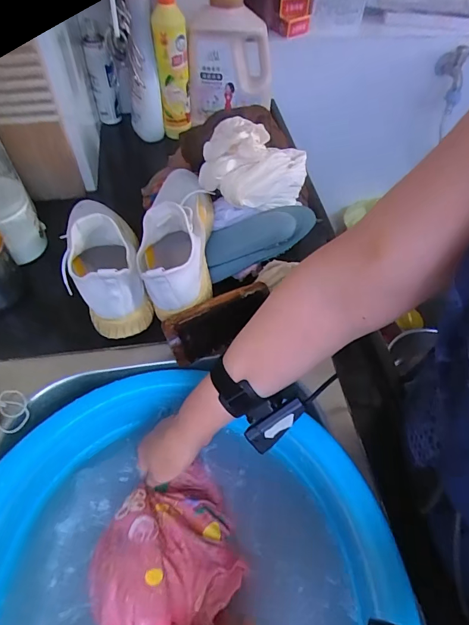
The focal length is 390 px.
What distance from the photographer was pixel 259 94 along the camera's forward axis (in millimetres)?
784

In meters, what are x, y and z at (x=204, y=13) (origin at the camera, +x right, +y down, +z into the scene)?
(-0.050, -0.493, 0.646)

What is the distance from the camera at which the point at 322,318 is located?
1.059 ft

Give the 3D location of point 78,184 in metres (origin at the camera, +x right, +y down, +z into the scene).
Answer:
(-0.266, -0.219, 0.667)

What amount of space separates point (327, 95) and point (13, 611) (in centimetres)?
121.6

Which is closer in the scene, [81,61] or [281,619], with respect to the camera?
[281,619]

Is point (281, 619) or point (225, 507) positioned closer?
point (281, 619)

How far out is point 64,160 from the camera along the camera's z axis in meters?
0.633

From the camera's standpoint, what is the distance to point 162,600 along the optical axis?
0.379 meters

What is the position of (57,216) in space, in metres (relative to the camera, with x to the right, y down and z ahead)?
(-0.307, -0.166, 0.677)

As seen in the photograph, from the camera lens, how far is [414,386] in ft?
1.337

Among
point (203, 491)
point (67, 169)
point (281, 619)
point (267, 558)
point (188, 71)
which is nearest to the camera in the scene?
point (281, 619)

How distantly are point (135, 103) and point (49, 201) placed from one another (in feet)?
0.870

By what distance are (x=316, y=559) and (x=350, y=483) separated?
0.095m

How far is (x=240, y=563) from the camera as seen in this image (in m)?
0.426

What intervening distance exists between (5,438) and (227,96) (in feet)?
2.265

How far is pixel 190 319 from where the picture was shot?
0.489 meters

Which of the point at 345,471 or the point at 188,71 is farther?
the point at 188,71

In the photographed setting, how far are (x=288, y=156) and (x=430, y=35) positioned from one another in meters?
0.545

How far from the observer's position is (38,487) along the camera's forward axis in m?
0.442

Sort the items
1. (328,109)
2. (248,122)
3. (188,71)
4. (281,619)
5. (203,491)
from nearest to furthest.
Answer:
(281,619), (203,491), (248,122), (188,71), (328,109)

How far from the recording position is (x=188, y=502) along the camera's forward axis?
456mm

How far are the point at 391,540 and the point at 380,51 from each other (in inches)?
36.51
